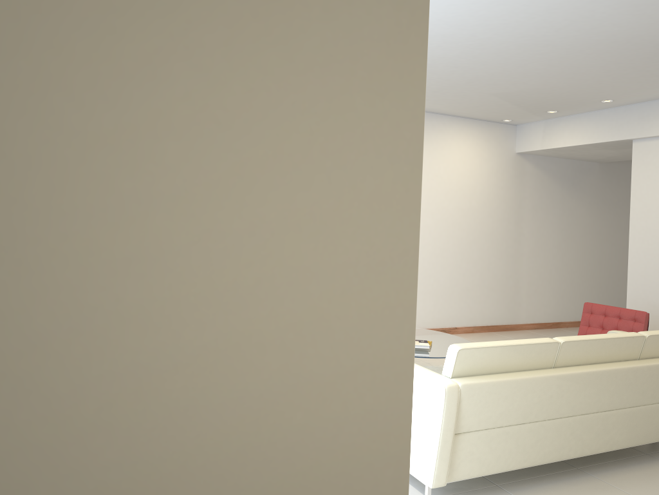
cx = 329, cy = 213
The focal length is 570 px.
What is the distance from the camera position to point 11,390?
0.79 m

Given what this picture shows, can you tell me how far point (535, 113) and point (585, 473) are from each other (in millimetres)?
5357

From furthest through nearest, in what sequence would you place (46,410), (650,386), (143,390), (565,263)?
(565,263)
(650,386)
(143,390)
(46,410)

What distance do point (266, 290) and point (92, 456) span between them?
0.35 meters

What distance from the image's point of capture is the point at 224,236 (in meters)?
0.92

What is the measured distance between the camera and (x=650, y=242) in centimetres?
689

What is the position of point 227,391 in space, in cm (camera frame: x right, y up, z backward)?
(-17, -29, -93)

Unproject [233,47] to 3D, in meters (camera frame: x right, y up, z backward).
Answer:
(-0.16, 0.27, -0.93)

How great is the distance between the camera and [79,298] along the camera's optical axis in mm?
831

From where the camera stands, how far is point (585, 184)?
9.54 meters

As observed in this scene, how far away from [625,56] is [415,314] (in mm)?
5098

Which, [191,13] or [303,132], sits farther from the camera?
[303,132]

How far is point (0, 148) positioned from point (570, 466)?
4102mm

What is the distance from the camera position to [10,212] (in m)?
0.79

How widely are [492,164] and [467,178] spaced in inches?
20.7

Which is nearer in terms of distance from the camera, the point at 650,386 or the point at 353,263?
the point at 353,263

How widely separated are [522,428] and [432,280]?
16.1ft

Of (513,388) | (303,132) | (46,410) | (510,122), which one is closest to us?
(46,410)

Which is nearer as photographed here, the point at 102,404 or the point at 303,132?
the point at 102,404

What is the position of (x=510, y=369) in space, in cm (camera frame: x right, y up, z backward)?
(105, -91, -332)

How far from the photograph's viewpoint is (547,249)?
9165 mm

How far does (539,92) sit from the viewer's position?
6707 millimetres

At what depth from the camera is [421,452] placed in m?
3.17
